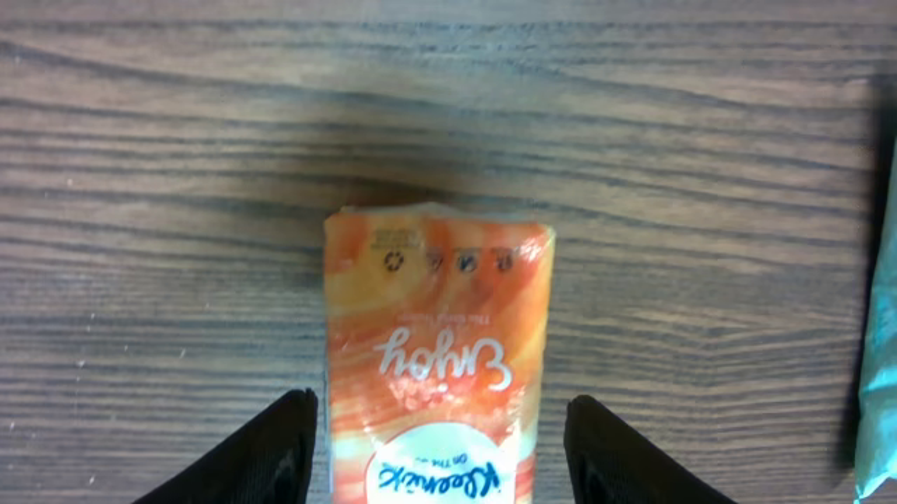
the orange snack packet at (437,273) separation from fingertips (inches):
1
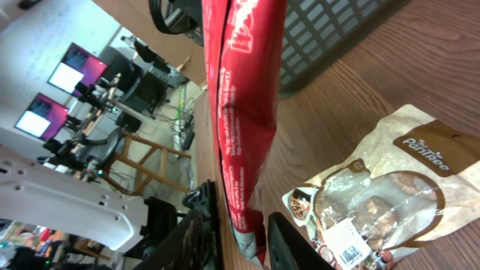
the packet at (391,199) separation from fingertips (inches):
10
